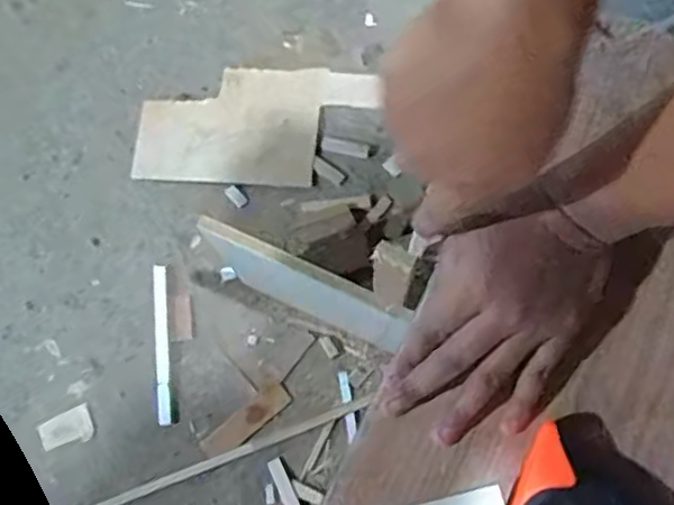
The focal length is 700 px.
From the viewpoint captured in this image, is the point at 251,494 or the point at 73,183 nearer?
the point at 251,494

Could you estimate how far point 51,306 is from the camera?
1207 mm

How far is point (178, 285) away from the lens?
1188 millimetres

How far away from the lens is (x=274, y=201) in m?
1.23

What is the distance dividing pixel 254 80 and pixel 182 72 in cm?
13.7

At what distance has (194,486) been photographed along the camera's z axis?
1.13 metres

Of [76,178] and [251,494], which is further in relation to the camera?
[76,178]

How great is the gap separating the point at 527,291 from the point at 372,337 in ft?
2.54

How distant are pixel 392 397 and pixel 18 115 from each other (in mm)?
1127

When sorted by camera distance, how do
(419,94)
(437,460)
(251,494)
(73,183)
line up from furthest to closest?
(73,183), (251,494), (437,460), (419,94)

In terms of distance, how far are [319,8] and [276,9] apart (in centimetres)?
8.1

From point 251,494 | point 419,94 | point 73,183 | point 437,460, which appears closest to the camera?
point 419,94

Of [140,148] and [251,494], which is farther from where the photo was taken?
[140,148]

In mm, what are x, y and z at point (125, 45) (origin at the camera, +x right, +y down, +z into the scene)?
(-402, -393, 1325)

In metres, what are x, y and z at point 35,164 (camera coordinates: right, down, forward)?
(-0.550, -0.161, 1.274)

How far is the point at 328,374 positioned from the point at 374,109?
482 millimetres

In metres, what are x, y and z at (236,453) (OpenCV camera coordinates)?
(-0.164, 0.329, 1.139)

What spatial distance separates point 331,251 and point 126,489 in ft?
1.67

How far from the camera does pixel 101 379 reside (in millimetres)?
1167

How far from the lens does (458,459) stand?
42.2cm

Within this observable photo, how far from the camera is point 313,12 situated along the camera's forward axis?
1327 millimetres

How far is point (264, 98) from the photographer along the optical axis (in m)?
1.29

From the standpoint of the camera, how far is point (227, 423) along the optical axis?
1149mm
